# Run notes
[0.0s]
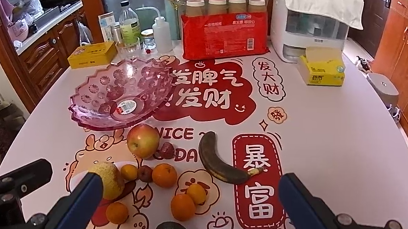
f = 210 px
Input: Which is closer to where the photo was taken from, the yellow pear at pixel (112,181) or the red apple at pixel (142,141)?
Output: the yellow pear
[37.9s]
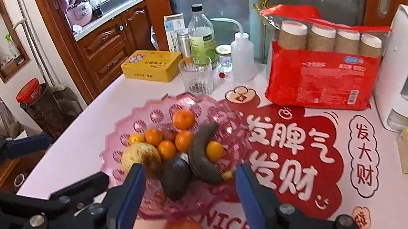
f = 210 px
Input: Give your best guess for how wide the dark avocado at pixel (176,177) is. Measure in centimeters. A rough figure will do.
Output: around 6 centimetres
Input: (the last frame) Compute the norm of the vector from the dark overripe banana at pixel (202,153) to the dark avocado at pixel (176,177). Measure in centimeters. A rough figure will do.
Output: around 6 centimetres
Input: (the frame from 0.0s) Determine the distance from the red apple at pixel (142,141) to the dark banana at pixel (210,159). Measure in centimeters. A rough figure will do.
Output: around 13 centimetres
